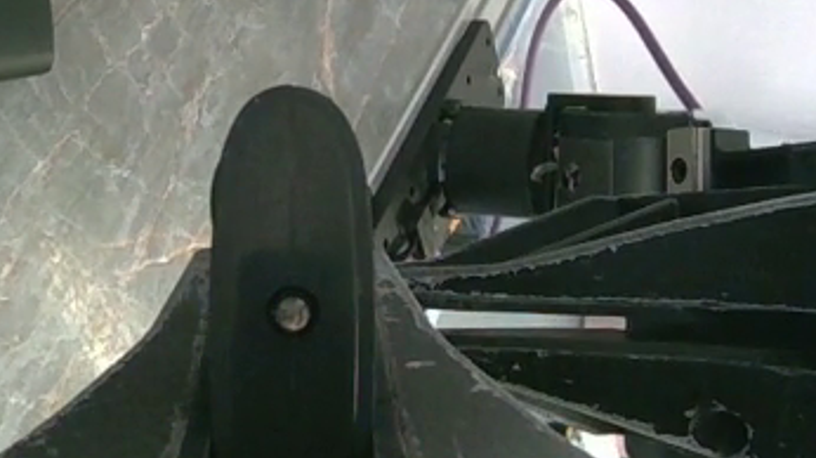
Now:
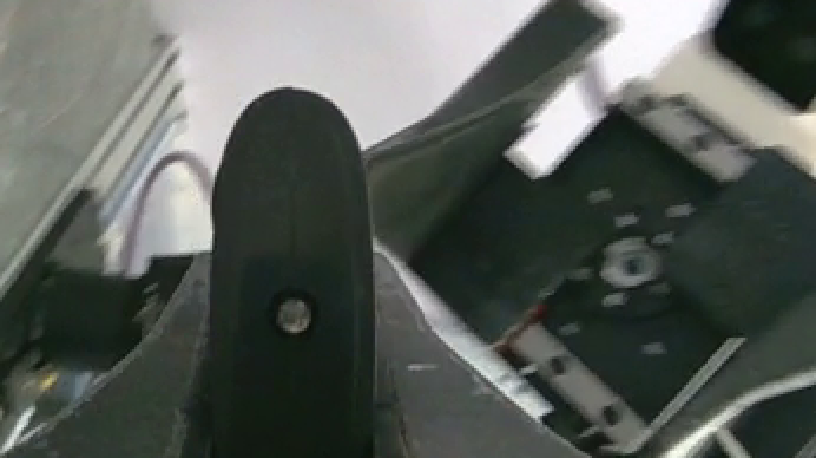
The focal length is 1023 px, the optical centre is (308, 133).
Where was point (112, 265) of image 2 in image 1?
[509, 101]
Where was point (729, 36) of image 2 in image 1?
moved
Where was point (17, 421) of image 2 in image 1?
[427, 265]
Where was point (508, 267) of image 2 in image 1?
moved
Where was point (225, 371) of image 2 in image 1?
on the gripper
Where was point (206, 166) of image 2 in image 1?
out of view
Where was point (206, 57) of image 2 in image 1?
out of view
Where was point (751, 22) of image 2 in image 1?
moved
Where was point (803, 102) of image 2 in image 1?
out of view
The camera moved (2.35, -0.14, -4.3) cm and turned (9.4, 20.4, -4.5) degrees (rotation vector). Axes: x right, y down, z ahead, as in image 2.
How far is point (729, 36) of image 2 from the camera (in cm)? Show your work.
In image 1: it moved, so can't triangulate
Estimated depth: about 31.6 cm
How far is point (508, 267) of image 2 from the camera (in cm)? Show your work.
In image 1: it moved, so can't triangulate
Estimated depth: about 30.6 cm
